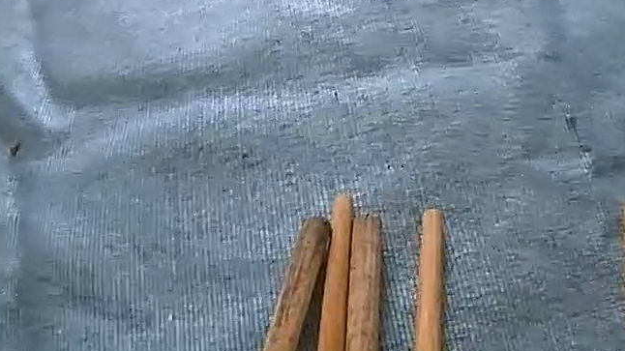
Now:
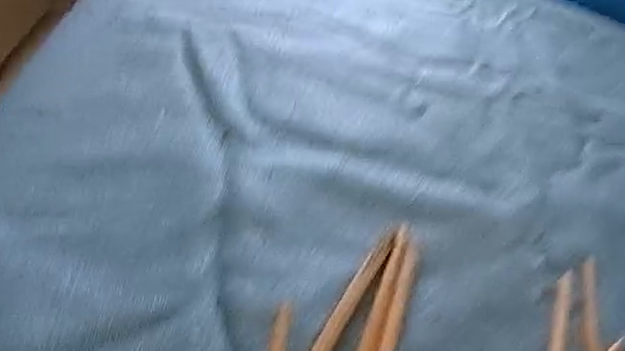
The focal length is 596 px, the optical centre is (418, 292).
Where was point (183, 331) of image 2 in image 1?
out of view
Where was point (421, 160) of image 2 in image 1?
[333, 46]
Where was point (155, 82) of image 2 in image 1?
out of view
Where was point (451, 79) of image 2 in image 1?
out of view
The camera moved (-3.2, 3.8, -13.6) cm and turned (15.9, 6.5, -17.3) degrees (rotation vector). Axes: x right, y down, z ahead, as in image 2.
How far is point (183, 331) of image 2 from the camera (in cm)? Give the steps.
Match in image 1: out of view, so can't triangulate
Estimated depth ≈ 21.7 cm
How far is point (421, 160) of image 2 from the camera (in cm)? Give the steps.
Match in image 1: (333, 46)
Lens distortion: too large to triangulate
Estimated depth ≈ 32.2 cm
